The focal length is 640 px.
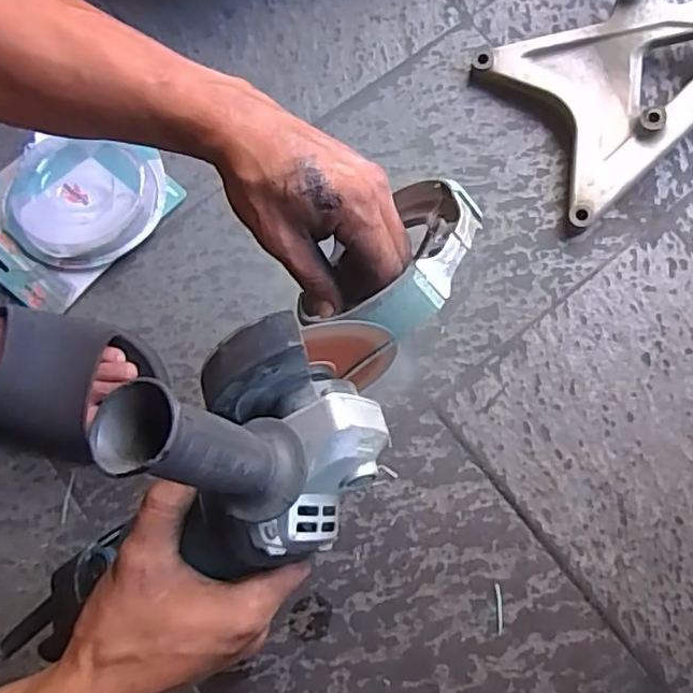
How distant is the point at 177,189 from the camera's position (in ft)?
2.113

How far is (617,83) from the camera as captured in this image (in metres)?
0.627

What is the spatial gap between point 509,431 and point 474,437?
0.033m

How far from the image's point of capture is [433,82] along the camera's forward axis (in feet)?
2.175

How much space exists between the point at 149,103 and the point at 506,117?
420mm

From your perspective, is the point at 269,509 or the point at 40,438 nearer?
the point at 269,509

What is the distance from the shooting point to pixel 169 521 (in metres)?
0.332

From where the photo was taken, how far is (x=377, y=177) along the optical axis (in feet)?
1.167

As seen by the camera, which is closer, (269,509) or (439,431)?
(269,509)

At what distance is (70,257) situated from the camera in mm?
613

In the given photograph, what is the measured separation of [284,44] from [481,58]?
0.212 metres

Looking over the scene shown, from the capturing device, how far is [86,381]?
578mm

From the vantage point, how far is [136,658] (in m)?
0.320

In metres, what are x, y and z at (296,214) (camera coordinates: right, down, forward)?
(-0.027, -0.072, 0.345)

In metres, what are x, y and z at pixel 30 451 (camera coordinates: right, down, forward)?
(-0.279, 0.091, 0.592)

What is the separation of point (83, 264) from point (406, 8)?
0.436m

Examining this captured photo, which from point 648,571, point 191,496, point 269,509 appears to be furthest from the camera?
point 648,571

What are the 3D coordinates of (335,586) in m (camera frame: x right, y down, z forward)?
(-0.008, 0.202, 0.565)

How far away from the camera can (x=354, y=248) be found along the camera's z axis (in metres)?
0.350

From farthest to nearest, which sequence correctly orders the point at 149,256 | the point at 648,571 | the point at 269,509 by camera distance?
the point at 149,256
the point at 648,571
the point at 269,509

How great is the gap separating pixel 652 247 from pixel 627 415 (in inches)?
6.63

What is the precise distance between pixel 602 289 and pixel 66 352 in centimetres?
49.7
